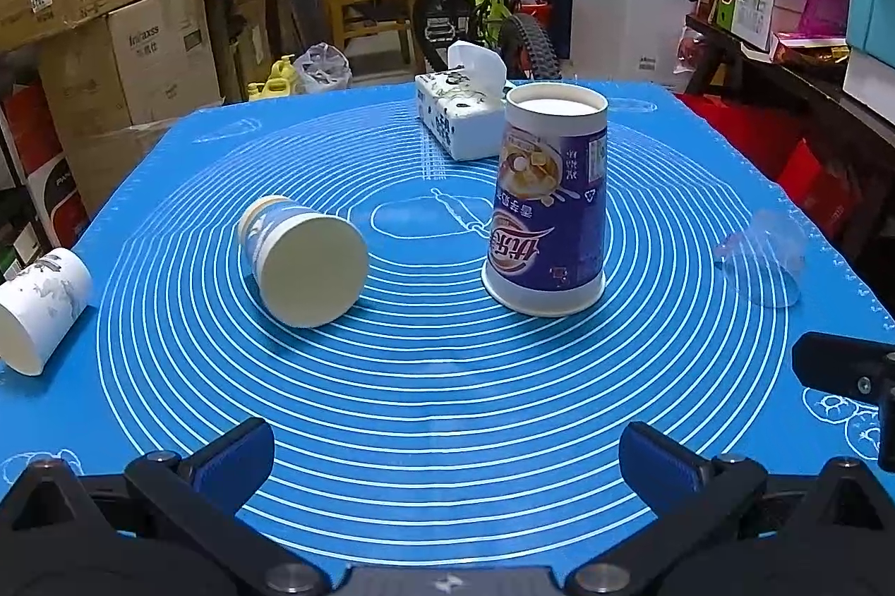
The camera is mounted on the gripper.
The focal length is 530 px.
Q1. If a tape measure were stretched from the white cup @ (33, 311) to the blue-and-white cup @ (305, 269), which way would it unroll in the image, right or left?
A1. Right

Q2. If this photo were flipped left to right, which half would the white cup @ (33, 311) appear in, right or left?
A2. Right

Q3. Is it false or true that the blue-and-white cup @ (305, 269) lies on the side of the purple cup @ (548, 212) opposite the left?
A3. False

